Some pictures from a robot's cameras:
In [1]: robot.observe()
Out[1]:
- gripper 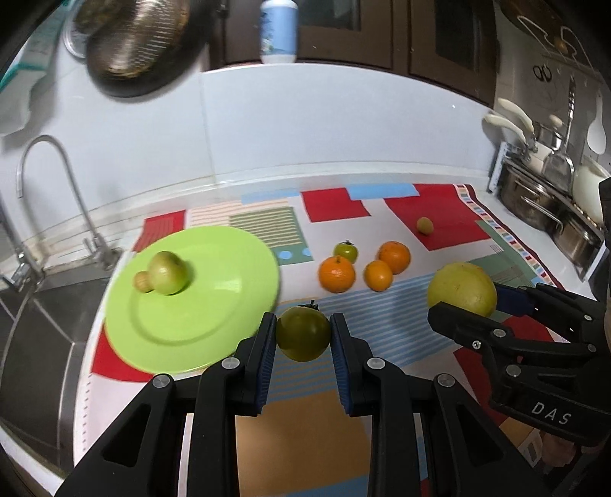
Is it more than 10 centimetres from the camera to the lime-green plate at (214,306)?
Yes.

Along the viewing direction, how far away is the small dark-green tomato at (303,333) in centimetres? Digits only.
10.9

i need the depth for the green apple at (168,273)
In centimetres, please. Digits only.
22.5

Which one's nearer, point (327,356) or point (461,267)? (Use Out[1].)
point (461,267)

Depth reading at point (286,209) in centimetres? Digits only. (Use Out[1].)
38.5

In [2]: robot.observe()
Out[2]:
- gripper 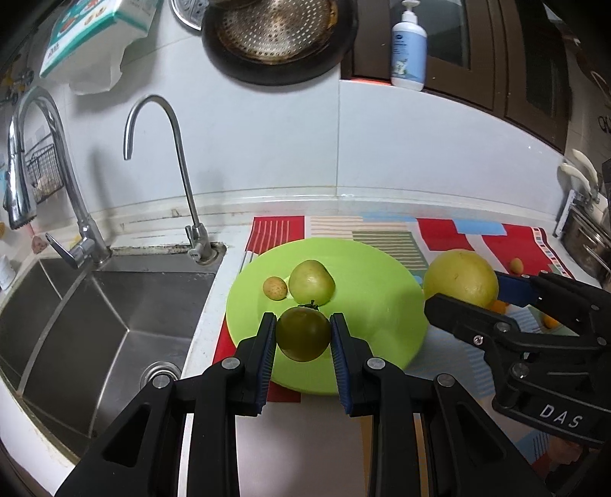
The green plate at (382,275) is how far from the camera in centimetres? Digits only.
28.7

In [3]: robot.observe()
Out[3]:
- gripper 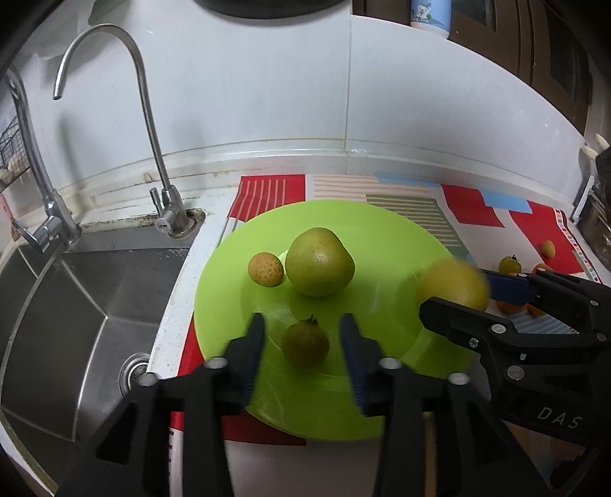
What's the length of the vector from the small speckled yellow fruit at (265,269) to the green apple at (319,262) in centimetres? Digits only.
4.3

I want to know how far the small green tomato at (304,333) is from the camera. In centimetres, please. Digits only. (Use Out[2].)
10.8

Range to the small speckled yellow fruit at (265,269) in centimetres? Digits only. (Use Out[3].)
17.2

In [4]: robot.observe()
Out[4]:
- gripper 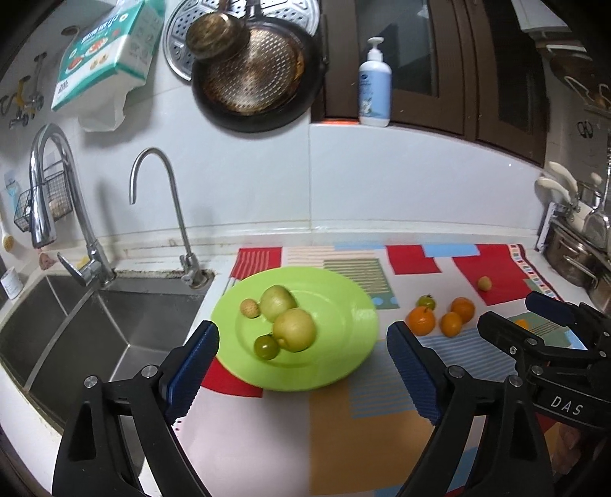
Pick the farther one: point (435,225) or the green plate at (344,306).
point (435,225)

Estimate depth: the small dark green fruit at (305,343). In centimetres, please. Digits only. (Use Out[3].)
12.7

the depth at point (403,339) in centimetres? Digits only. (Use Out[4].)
9.4

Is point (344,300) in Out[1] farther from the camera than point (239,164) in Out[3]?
No.

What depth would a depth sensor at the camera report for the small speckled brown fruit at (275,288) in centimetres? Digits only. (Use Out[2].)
25.6

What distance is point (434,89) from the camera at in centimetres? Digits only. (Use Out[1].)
33.4

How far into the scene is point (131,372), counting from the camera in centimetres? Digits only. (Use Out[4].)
42.3

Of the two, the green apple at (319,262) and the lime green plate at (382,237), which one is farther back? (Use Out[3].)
lime green plate

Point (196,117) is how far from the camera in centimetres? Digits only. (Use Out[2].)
31.0

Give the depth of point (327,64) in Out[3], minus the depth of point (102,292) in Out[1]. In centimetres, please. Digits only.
-6.0

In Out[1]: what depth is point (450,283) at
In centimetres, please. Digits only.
12.4

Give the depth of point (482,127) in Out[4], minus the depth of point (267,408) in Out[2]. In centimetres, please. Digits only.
21.5

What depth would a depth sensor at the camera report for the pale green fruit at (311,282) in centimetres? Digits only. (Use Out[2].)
23.7

